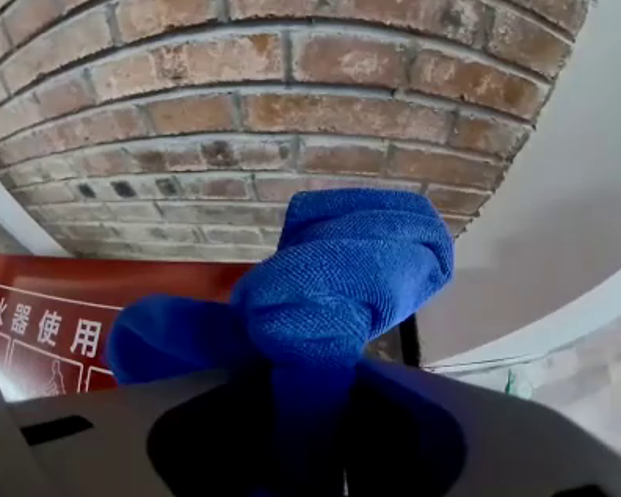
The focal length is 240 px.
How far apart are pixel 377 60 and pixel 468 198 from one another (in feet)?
0.84

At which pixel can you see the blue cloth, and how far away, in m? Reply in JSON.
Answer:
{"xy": [337, 273], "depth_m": 0.076}

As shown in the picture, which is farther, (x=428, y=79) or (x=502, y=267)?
(x=502, y=267)

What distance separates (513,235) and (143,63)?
0.50 m

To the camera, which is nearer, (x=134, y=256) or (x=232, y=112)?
(x=232, y=112)

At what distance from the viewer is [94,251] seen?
0.52 metres

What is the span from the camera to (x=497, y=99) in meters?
0.20

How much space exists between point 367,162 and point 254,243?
0.26 m

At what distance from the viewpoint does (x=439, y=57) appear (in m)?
0.17

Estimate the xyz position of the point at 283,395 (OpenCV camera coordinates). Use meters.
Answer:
(-0.010, 0.053, 0.078)

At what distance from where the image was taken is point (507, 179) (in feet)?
0.92

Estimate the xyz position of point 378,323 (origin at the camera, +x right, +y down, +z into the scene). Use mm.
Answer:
(25, 27, 83)

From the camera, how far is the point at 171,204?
362 mm

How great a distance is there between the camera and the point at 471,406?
0.163ft

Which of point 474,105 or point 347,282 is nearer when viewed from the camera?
point 347,282

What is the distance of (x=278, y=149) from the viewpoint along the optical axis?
0.910 feet

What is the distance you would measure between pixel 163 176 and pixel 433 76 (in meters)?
0.37

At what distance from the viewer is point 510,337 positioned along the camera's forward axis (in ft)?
0.92
